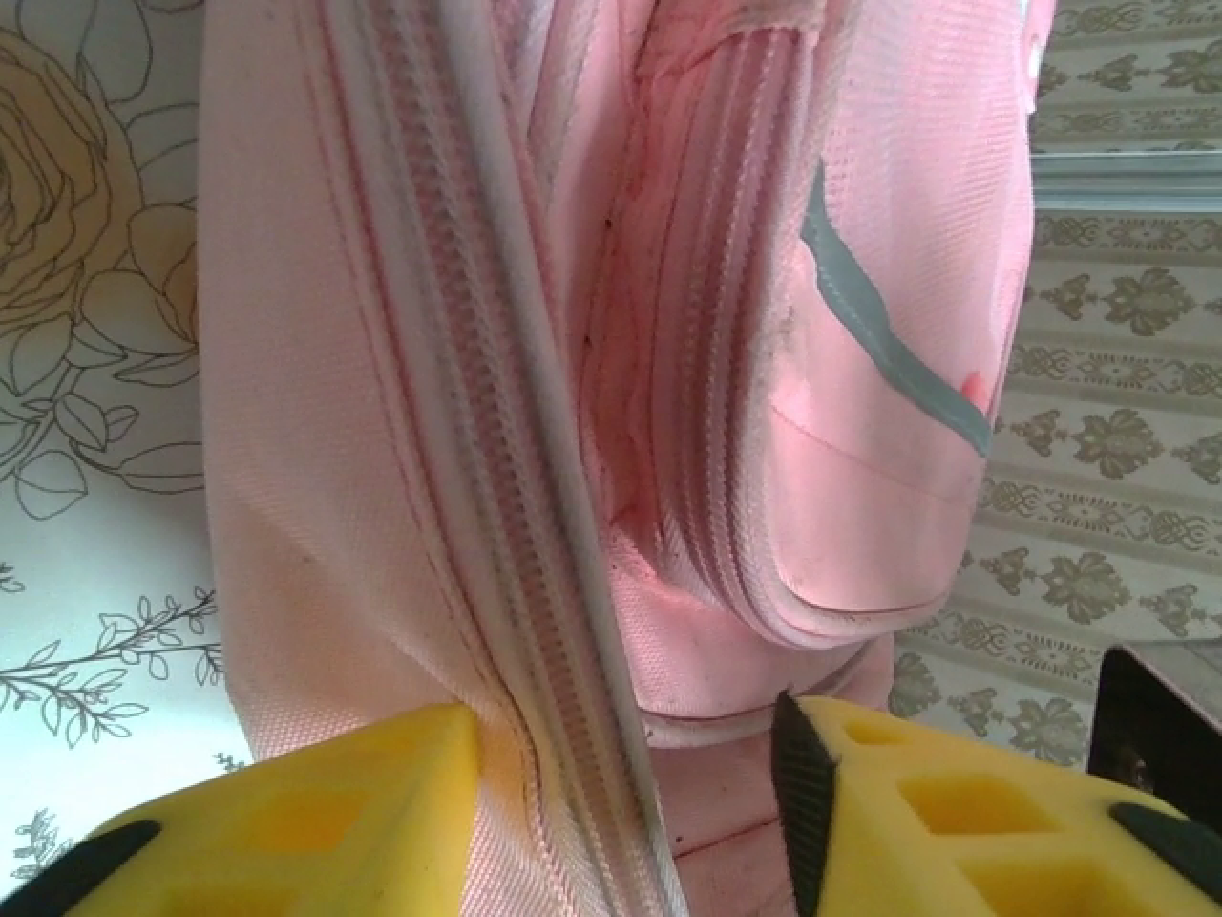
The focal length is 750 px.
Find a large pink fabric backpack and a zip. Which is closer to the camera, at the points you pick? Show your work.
Large pink fabric backpack: at (613, 304), depth: about 11.9 cm
Zip: at (447, 209), depth: about 6.7 cm
Comparison: 6.7 < 11.9
Closer to the camera: zip
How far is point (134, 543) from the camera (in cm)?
11.6
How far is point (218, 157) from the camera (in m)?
0.086
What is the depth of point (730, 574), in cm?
12.8
